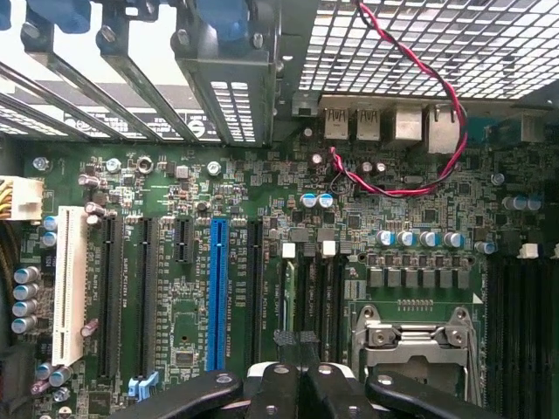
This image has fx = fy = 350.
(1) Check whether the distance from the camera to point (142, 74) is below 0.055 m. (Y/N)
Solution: N.
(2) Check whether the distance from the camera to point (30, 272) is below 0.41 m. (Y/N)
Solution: Y.
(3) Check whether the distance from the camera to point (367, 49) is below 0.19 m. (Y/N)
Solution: Y.
